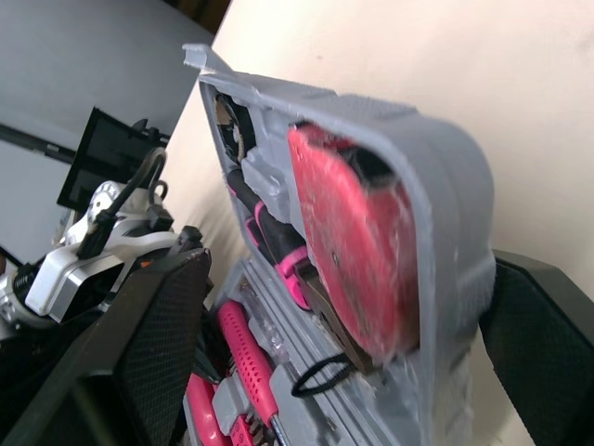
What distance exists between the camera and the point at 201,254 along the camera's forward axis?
95 millimetres

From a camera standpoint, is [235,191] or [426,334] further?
[235,191]

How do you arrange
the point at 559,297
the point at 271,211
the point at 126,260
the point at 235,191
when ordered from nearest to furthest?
the point at 559,297 → the point at 271,211 → the point at 235,191 → the point at 126,260

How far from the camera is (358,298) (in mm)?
86

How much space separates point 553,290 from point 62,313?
0.841 ft

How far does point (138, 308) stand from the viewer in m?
0.064

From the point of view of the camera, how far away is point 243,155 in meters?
0.183

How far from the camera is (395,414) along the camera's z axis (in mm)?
131

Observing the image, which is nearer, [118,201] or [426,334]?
[426,334]

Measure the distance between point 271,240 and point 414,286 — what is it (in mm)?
107

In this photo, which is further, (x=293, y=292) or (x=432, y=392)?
(x=293, y=292)

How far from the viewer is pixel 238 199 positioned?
20.8 centimetres

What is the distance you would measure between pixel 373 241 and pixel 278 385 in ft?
0.514

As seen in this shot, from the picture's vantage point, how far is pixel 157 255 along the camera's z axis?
0.286 meters

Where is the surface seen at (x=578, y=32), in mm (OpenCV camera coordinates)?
(105, -71, 134)

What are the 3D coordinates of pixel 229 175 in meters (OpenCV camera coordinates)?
(-0.040, -0.028, 0.214)

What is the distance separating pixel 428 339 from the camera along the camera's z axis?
0.241ft

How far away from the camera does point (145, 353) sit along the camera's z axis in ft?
0.203

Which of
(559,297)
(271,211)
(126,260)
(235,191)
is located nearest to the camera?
(559,297)

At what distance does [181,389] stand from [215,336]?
20.1cm

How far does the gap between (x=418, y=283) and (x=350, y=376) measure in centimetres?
9.5

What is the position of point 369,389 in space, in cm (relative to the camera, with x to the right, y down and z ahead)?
(2.7, 6.2, 13.5)
